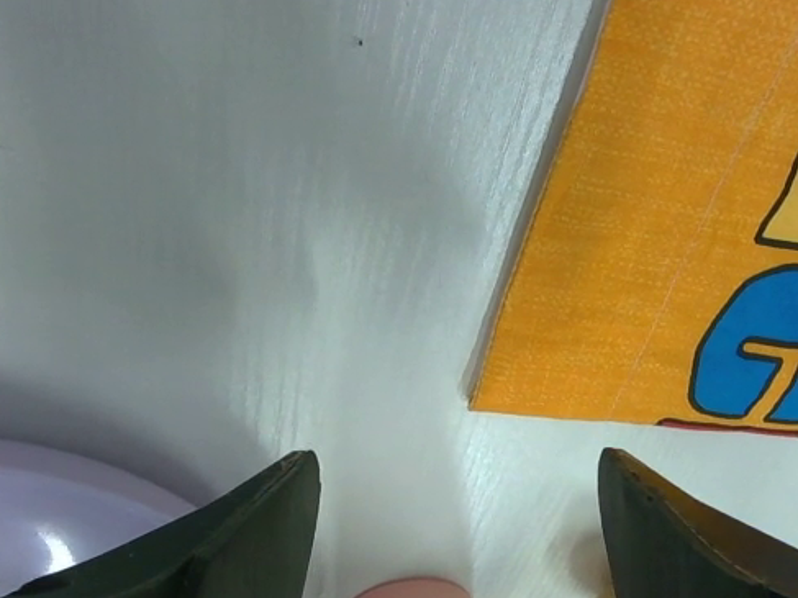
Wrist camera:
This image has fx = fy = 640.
Question: Is the round lilac plastic plate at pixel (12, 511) located on the left relative to the gripper in this image? Return JSON.
Answer: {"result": true}

Question: The round lilac plastic plate — depth (millimetres)? Return JSON.
Answer: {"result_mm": 198}

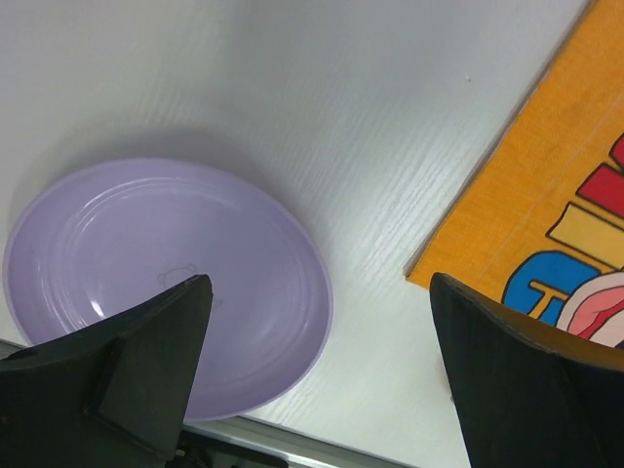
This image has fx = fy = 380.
Question: Is the orange cloth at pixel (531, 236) located on the left relative to the gripper in this image? Return JSON.
Answer: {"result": false}

Question: The orange cloth — depth (millimetres)? Return JSON.
Answer: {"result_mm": 255}

